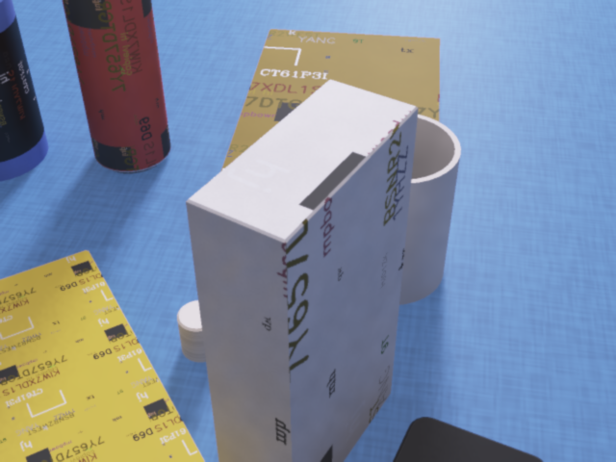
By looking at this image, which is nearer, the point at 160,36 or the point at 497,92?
the point at 497,92

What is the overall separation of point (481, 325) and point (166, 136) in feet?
0.82

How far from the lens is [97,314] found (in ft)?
1.47

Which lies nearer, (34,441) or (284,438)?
(284,438)

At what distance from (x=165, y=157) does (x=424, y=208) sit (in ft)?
0.72

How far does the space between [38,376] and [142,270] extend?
100 millimetres

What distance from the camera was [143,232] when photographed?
52.0cm

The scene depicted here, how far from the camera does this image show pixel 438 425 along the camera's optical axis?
0.40 m

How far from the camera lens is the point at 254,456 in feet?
1.13

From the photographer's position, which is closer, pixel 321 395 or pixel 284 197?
pixel 284 197

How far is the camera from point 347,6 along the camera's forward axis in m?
0.76

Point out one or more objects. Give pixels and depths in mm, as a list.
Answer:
- box [305, 276]: 276 mm

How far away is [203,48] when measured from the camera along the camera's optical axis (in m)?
0.70

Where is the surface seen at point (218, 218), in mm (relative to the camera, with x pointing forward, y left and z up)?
(265, 28, 4)

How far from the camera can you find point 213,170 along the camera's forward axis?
1.868ft

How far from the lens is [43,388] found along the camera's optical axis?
409mm

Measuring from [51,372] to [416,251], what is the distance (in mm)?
199

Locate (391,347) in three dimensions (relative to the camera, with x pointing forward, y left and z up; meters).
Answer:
(0.394, -0.040, -0.056)
